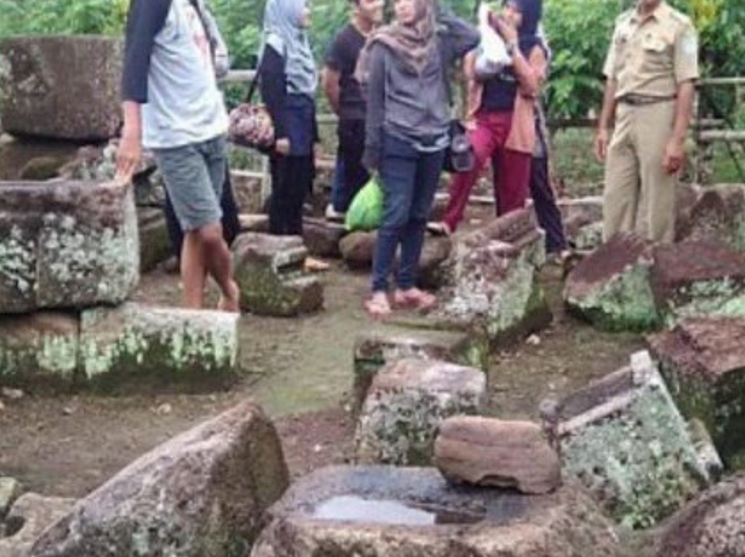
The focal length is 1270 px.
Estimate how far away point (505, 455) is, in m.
2.447
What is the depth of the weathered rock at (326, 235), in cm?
714.5
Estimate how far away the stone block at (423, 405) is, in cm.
350.4
